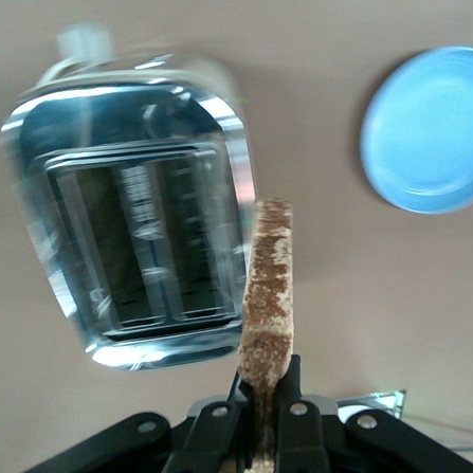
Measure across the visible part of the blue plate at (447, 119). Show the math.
Real size ≈ 19.9 cm
Edge pixels: (444, 48), (444, 212)
Apparent size = 212 − 48 = 164 px
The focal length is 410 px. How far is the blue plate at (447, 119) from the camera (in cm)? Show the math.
Depth = focal length × real size / apparent size = 410 × 19.9 / 164 = 49.7 cm
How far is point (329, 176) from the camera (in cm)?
50.3
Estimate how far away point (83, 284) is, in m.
0.302
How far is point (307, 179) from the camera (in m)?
0.500
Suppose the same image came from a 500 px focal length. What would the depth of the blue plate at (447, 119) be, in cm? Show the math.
Depth = focal length × real size / apparent size = 500 × 19.9 / 164 = 60.7 cm
